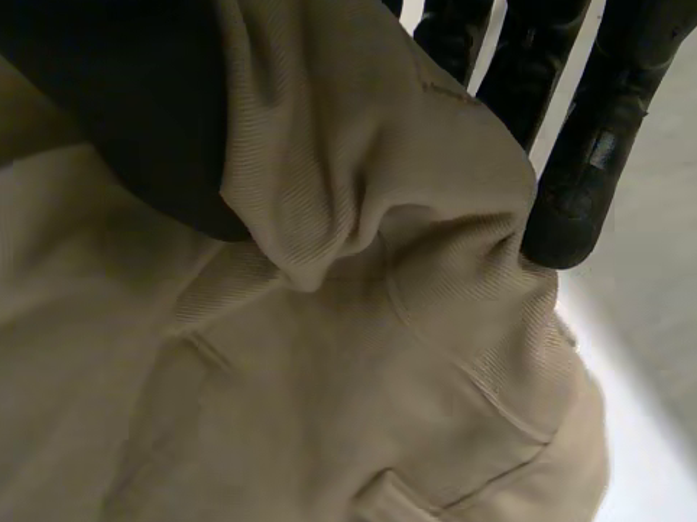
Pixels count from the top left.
Work out how far the point at column 668, row 145 is from the camera's viewpoint. I need it in meters.
Answer: 0.637 m
does the point at column 658, row 304 sit further than 0.3 m away from the lens
Return a boolean.
Answer: true
Let me know the depth of the point at column 694, row 54. I need it in meters.
Answer: 0.628 m
Which is closest to the camera between the point at column 676, row 451 and the point at column 628, row 216?
Answer: the point at column 676, row 451
How long would a straight line from the point at column 677, row 184 to the point at column 676, row 451 be in meters?
Answer: 0.291 m
Measure the straight-line distance from the point at column 668, row 145 to the point at column 628, row 216. I need it in meters.
Answer: 0.092 m
Tell me the distance from the viewpoint to the point at column 677, row 184. I need it in meters.
Answer: 0.624 m
From where this photo was taken, how far away is the point at column 665, row 190 in meters?
Answer: 0.633 m
